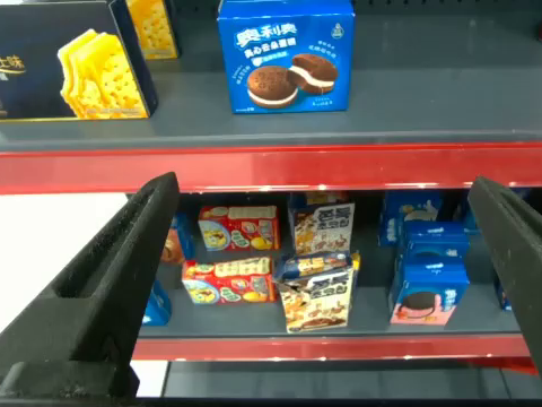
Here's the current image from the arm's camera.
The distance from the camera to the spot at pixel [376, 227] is seven hundred twelve millimetres.
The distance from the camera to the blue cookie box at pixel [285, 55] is two hundred ninety-four millimetres.
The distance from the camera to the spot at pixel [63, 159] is three hundred twenty-three millimetres.
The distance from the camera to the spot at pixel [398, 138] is two hundred ninety-eight millimetres.
